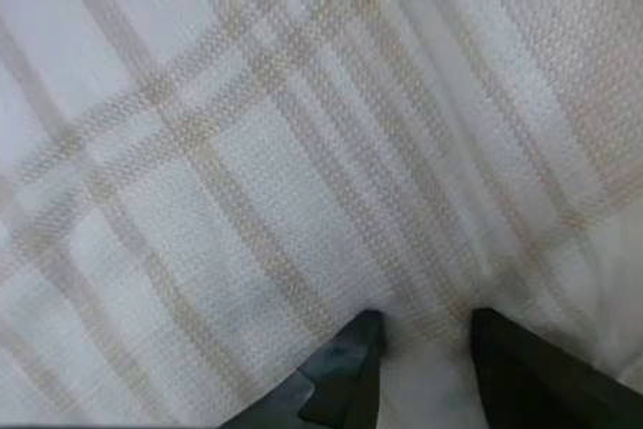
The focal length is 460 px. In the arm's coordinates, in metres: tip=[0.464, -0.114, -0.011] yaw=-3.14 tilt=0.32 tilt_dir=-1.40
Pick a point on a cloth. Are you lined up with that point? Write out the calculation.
Cloth: pixel (225, 172)
Going straight down, the gripper lands at: (421, 333)
Offset right in the picture ≈ -0.044 m
Offset up in the picture ≈ 0.036 m
Picture right, in the arm's axes = (cos(yaw), sin(yaw)) = (cos(-3.14), sin(-3.14)) = (-1.000, -0.002)
Picture up, in the arm's axes = (-sin(yaw), cos(yaw)) = (0.002, -1.000)
Move = offset right × picture right + offset up × picture up = -0.044 × (-1.000, -0.002) + 0.036 × (0.002, -1.000) = (0.044, -0.036) m
New position = tip + move = (0.464, -0.114) + (0.044, -0.036) = (0.508, -0.150) m
Distance to move = √(0.044² + (-0.036)²) = 0.057 m
Lined up (within 0.02 m)? 0.057 ≥ 0.02, so no
